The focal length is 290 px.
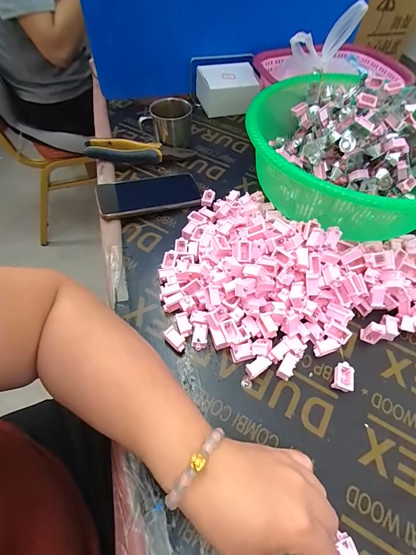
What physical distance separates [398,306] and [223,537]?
320 millimetres

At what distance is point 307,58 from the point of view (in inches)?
23.21

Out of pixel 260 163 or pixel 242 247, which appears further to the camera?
pixel 260 163

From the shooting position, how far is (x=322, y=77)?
503 millimetres

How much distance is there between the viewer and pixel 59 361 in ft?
0.875

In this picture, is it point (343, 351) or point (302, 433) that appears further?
point (343, 351)

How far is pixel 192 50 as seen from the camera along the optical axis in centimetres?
55.0

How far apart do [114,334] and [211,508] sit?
166 millimetres

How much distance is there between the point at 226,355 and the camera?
34.6 cm

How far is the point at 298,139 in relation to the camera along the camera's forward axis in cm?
51.2

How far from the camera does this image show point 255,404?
31.6 cm

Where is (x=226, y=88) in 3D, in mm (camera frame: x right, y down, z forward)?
(37, -383, 592)

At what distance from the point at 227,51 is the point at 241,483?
77.3 cm

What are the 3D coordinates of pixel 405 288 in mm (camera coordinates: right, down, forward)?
(231, 12, 342)

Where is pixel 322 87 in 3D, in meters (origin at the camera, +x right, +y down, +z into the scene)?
(0.196, -0.325, 0.500)

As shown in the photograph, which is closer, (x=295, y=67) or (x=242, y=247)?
(x=242, y=247)

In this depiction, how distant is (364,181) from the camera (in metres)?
0.451

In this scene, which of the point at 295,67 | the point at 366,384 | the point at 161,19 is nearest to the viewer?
the point at 366,384

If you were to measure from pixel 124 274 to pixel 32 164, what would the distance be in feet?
2.875

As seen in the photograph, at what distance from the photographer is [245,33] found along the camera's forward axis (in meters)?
0.628

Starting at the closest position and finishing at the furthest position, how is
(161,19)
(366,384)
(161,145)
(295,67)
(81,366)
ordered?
(81,366), (366,384), (161,19), (161,145), (295,67)

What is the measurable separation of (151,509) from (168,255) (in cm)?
28.0

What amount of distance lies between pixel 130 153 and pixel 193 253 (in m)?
0.252
